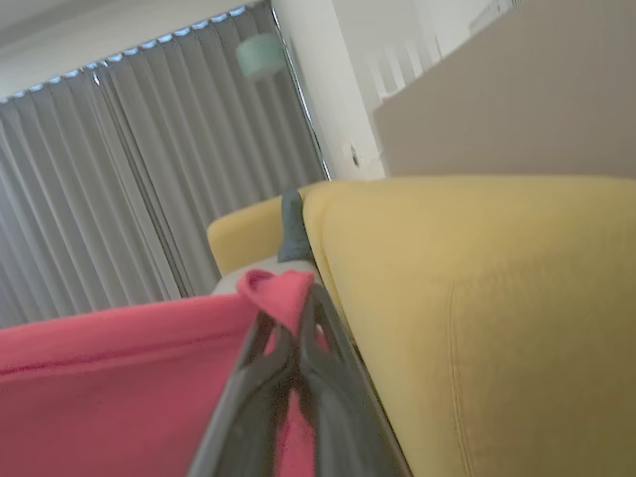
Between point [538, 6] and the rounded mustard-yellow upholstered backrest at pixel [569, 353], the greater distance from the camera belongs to point [538, 6].
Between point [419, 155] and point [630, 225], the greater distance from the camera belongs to point [419, 155].
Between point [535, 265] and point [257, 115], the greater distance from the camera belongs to point [257, 115].
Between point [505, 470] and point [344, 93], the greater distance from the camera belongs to point [344, 93].
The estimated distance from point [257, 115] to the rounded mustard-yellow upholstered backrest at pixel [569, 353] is 344 cm.
